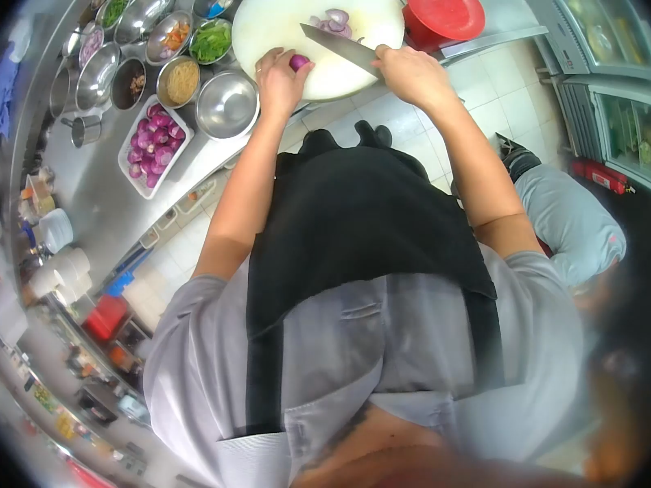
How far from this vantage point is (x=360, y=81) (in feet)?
1.36

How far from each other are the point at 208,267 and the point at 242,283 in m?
0.16

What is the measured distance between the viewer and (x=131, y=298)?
1.79 metres

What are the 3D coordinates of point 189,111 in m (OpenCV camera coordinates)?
(-0.366, -0.348, 0.523)

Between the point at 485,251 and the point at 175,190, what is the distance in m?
0.76

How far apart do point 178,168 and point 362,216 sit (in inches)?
23.88

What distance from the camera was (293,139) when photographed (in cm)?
114.7

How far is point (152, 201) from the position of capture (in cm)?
64.7

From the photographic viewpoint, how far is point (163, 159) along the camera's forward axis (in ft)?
1.72

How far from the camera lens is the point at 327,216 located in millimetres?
267

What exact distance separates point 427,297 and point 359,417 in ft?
0.35

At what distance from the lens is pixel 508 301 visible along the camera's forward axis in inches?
6.45

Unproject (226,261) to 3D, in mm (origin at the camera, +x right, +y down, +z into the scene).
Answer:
(-149, 28, 355)

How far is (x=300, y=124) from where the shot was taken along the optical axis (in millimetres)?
1260

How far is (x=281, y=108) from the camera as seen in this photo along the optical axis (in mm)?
375

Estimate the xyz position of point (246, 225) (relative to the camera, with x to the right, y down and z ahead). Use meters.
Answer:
(-0.124, -0.028, 0.378)
